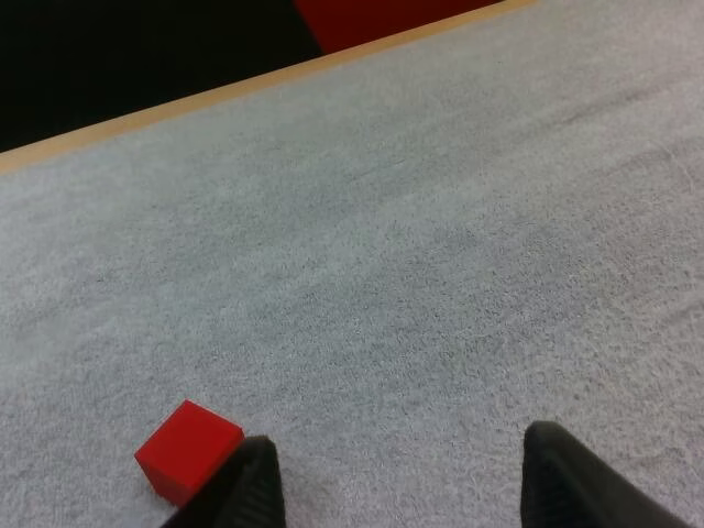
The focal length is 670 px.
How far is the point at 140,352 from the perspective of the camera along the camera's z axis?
1.453ft

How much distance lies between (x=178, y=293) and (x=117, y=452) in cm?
13.0

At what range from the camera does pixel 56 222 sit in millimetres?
559

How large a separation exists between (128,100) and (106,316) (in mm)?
592

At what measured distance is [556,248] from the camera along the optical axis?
0.474m

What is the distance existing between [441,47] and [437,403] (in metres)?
0.464

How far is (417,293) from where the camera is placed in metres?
0.456

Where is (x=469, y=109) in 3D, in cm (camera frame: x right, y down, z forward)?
(9.6, -15.5, 62.5)

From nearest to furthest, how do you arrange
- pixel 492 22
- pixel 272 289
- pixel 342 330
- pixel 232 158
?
pixel 342 330
pixel 272 289
pixel 232 158
pixel 492 22

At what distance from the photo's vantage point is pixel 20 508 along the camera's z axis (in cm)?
36.7

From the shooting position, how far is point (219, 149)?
0.619 meters

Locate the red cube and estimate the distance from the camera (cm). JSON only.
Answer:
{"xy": [188, 451], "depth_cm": 33.8}

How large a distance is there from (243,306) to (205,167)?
0.617ft

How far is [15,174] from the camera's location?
0.624 meters

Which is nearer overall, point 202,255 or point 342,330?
point 342,330

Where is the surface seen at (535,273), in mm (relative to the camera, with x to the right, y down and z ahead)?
(115, -2, 458)

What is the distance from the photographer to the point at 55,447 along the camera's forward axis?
1.293 ft

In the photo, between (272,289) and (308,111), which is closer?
(272,289)
